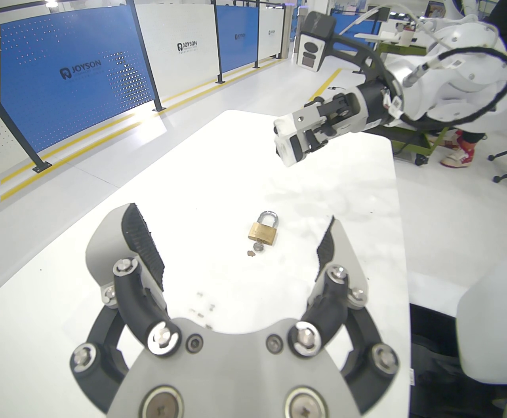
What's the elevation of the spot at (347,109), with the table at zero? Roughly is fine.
20cm.
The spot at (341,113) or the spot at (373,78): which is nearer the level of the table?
The spot at (341,113).
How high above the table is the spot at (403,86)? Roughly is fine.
23cm.
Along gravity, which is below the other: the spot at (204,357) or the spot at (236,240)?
The spot at (236,240).
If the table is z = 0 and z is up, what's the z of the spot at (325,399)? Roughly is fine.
22cm.
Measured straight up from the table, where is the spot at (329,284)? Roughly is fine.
20cm.
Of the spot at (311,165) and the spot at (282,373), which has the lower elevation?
The spot at (311,165).
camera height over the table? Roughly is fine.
28cm.
